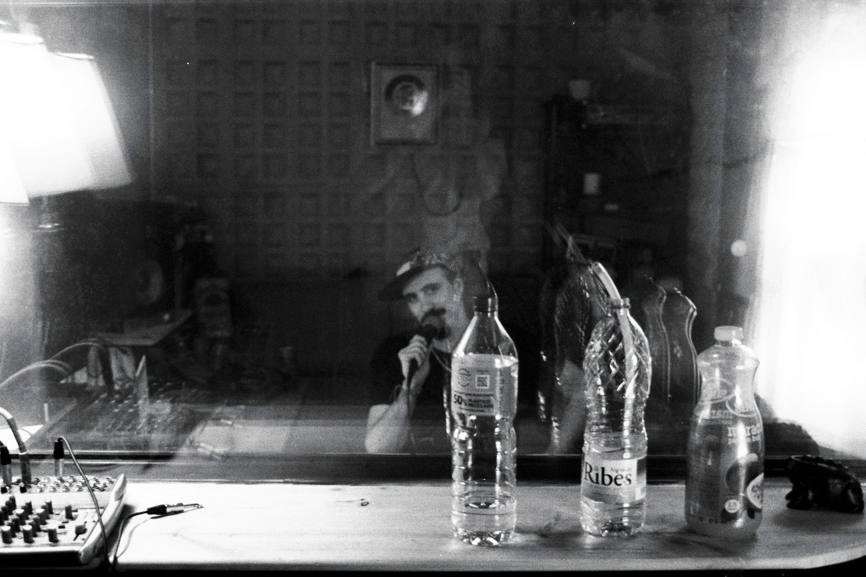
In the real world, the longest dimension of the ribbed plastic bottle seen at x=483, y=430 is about 0.3 m.
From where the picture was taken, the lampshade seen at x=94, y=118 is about 1.8 m away.
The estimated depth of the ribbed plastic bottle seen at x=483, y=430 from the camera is 1.7 m.
